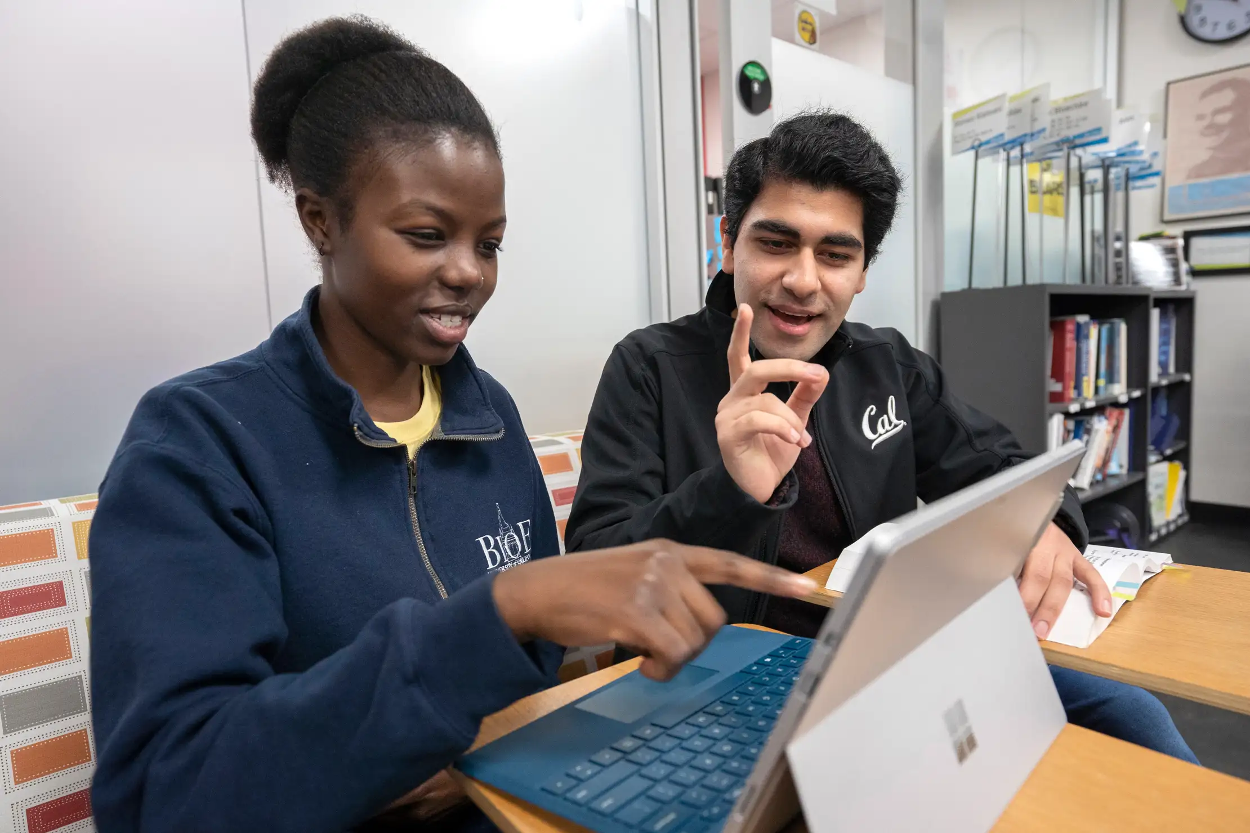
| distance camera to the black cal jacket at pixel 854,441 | 0.900m |
